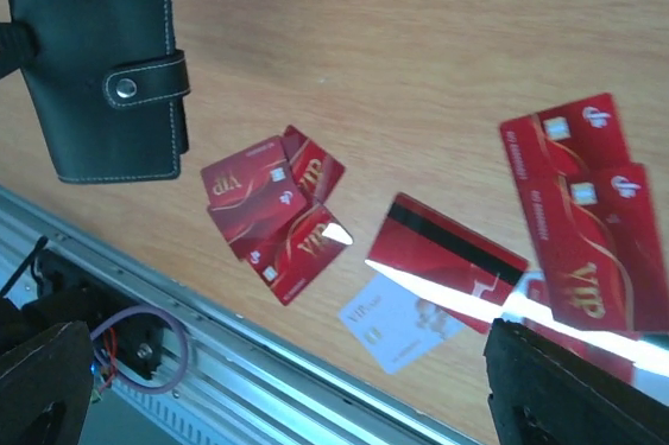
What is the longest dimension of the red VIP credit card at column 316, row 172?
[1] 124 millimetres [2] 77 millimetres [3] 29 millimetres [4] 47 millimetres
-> [4]
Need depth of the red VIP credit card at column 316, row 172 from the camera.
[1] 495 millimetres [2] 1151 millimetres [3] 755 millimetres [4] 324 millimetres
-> [4]
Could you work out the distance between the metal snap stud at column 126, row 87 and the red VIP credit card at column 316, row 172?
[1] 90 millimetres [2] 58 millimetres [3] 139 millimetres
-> [3]
